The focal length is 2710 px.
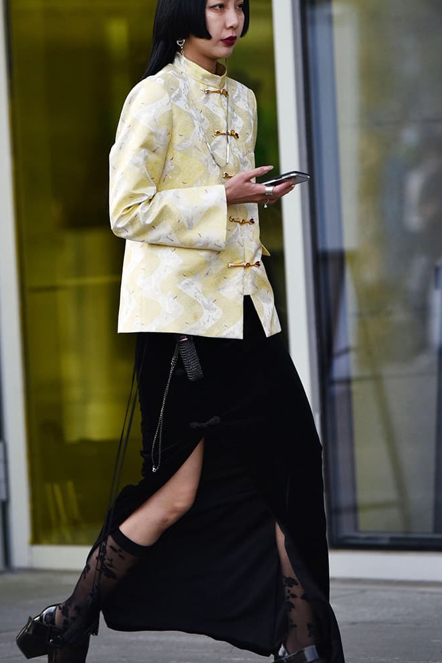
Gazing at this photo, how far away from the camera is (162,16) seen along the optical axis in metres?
6.24

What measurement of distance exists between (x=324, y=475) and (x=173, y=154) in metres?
4.16

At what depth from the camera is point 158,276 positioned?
6.07 m

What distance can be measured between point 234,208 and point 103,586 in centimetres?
93

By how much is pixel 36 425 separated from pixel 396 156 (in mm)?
1892

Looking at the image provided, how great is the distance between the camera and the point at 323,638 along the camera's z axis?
6057mm

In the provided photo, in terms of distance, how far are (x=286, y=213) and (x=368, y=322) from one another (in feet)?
3.13

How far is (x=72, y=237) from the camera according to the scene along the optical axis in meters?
11.3

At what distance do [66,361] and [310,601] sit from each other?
5.48m

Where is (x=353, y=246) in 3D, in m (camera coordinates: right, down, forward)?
(0.52, -0.33, 10.67)

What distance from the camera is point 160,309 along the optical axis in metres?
6.03

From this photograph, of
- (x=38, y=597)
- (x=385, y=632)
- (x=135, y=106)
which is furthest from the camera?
(x=38, y=597)

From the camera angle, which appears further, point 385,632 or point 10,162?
point 10,162

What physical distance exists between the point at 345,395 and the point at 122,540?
424 centimetres

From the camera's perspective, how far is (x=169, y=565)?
632 cm

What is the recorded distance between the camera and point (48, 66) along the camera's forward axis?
11.4m

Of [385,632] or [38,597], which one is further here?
[38,597]

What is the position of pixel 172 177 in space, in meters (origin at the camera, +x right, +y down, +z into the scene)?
(-0.11, -0.35, 6.12)

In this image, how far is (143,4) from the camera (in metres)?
11.0

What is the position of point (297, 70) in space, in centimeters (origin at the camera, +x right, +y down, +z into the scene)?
(29, -98, 1014)

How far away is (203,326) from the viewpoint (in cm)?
603

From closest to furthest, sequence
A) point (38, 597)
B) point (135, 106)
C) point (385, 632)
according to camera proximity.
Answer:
point (135, 106), point (385, 632), point (38, 597)
